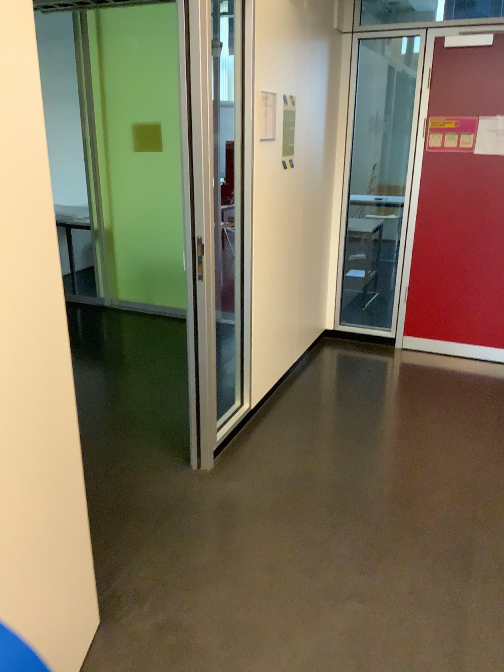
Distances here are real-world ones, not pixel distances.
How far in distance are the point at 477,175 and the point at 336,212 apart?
972 millimetres

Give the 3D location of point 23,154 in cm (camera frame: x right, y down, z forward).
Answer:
(-48, -37, 118)

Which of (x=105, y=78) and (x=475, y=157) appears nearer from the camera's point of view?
(x=475, y=157)

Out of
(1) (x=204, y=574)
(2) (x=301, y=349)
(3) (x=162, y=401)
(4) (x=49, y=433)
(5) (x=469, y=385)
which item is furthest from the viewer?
(2) (x=301, y=349)

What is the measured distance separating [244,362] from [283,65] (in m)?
1.58

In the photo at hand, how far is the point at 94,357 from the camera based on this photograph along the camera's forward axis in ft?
13.2

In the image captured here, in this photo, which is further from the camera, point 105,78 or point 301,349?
point 105,78

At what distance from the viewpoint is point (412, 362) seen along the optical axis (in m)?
3.94

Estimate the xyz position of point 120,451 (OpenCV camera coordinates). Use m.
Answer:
(-0.66, 0.62, 2.83)

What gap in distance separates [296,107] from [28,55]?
2211mm

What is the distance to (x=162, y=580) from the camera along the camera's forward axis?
2.00m

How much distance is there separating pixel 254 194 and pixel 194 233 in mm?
550

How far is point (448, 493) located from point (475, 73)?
260 cm

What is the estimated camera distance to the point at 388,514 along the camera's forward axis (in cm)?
236

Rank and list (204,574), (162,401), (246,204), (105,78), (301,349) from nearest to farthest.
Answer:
1. (204,574)
2. (246,204)
3. (162,401)
4. (301,349)
5. (105,78)

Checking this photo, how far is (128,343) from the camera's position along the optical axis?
4211 mm

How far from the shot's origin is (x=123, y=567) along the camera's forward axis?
80.7 inches

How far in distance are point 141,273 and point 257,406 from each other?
86.4 inches

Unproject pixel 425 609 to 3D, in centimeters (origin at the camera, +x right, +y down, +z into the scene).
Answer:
(59, 95, 189)

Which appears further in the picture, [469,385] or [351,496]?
[469,385]

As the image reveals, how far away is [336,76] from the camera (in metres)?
3.77

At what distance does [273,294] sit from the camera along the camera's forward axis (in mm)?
3215

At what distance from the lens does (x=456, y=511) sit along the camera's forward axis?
2371 mm
